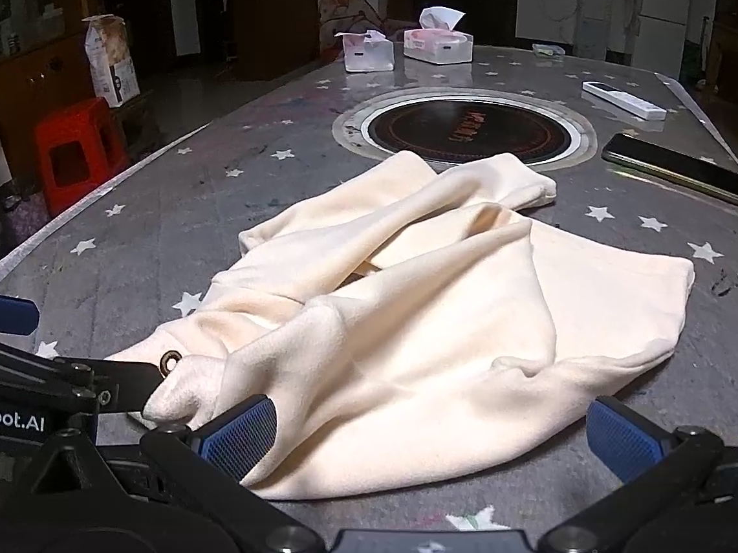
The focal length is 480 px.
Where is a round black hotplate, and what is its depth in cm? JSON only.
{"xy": [443, 131], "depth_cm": 53.6}
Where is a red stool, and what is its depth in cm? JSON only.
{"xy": [80, 149], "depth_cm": 151.7}
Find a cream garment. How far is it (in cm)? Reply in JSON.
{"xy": [422, 332], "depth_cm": 23.5}
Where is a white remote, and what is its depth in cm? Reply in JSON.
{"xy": [633, 105], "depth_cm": 61.8}
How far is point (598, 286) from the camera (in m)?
0.285
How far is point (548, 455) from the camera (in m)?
0.200
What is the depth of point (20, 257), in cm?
32.6
